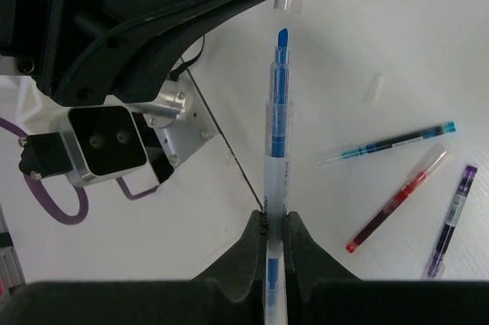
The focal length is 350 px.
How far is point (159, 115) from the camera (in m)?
0.46
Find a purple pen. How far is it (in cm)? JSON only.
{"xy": [451, 219], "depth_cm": 32.2}
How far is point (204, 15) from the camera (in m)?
0.15
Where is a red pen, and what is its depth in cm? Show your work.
Location: (438, 154)
Opposite edges: (347, 249), (443, 148)
Span in the image = sqrt((443 - 347)^2 + (249 - 148)^2) = 139 px
True span ≈ 13.9 cm
Distance from the camera = focal length * true span / span in the image = 350 * 13.9 / 139 = 35.0 cm
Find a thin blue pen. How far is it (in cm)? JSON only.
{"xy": [279, 105], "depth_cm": 12.5}
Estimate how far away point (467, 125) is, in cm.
32.3
